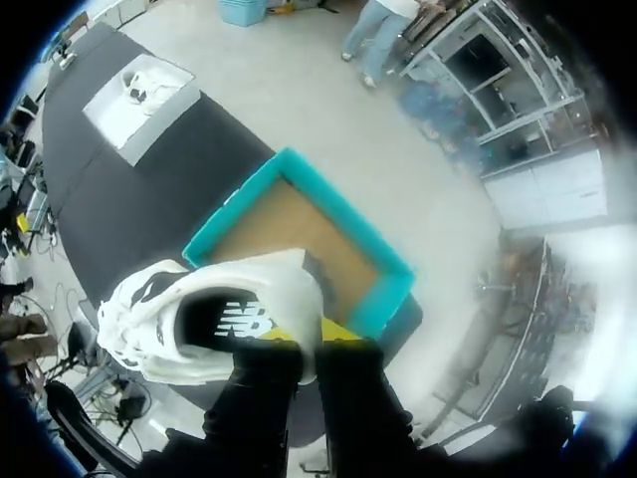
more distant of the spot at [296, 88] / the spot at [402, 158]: the spot at [402, 158]
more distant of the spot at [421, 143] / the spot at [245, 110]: the spot at [421, 143]
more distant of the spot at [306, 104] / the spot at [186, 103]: the spot at [306, 104]
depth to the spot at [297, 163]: 0.4 m
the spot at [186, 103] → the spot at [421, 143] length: 2.0 m
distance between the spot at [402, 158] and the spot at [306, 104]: 0.9 m
